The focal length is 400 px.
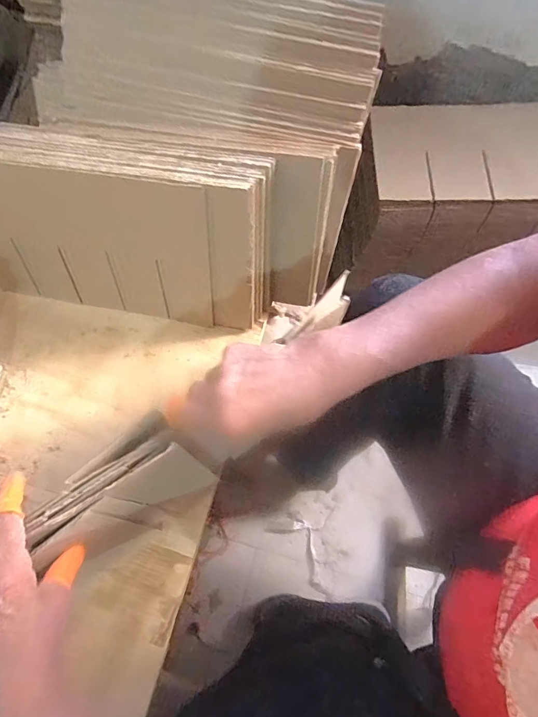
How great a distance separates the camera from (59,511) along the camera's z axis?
0.293 meters

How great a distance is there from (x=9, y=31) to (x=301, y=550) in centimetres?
106.2

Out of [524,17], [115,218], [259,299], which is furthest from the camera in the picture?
[524,17]

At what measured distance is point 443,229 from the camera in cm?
71.3

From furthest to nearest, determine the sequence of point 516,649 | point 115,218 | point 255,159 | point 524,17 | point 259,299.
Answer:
1. point 524,17
2. point 259,299
3. point 115,218
4. point 255,159
5. point 516,649

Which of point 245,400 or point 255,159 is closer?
point 245,400

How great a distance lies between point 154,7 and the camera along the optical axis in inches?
16.99

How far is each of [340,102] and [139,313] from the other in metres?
0.364

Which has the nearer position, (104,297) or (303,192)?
(303,192)

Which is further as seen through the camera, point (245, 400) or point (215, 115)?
point (215, 115)

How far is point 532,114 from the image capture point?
30.03 inches

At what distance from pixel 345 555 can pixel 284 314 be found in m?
0.490

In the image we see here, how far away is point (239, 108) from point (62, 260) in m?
0.302

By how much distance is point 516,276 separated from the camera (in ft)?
0.997

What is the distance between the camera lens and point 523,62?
2.406 feet

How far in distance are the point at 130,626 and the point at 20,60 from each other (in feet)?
3.046

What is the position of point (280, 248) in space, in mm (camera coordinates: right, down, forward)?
(13, -136, 513)

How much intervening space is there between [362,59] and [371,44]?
0.013 metres

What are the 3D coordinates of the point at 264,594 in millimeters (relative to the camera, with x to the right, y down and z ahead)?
(-10, 454, 747)

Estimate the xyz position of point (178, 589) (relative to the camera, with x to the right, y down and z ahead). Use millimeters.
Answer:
(-106, 271, 453)

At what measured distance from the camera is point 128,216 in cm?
47.2

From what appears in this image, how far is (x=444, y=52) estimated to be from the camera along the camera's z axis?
737 mm

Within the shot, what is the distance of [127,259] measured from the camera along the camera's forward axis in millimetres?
524
